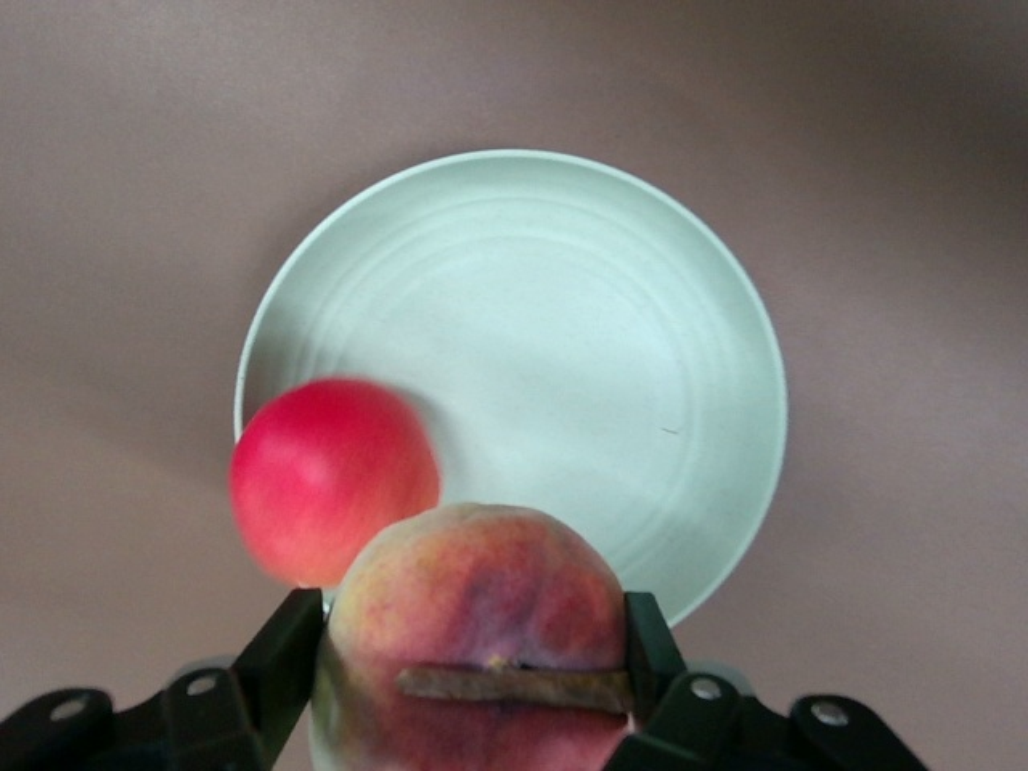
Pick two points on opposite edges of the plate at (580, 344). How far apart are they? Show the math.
Real size ≈ 20.7 cm
Edge pixels: (298, 247), (782, 455)
Size in the image = √((782 - 298)² + (455 - 247)²) = 527 px
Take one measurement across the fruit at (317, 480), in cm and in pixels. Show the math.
Real size ≈ 7.6 cm
Edge pixels: (243, 540), (410, 407)
Size in the image = √((410 - 243)² + (540 - 407)²) = 213 px
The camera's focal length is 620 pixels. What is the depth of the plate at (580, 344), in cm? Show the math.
Distance = focal length × real size / size in the image = 620 × 20.7 / 527 = 24.4 cm
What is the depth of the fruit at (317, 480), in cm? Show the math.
Distance = focal length × real size / size in the image = 620 × 7.6 / 213 = 22.1 cm
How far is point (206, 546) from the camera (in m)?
0.287
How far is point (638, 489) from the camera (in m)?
0.284
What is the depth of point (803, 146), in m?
0.256
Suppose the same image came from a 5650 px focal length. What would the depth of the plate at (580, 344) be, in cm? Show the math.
Distance = focal length × real size / size in the image = 5650 × 20.7 / 527 = 221.9 cm
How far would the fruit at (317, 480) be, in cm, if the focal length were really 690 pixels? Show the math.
Distance = focal length × real size / size in the image = 690 × 7.6 / 213 = 24.6 cm
